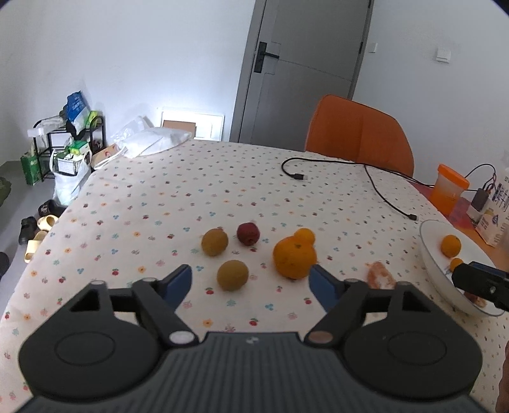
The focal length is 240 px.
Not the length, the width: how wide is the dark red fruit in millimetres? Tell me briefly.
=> 24 millimeters
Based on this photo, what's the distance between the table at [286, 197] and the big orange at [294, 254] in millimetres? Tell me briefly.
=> Around 158 millimeters.
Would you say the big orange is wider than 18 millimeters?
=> Yes.
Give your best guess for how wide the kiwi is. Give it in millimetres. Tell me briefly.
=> 29 millimeters
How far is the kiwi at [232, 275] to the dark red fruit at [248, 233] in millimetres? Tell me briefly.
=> Somewhere around 60 millimeters.
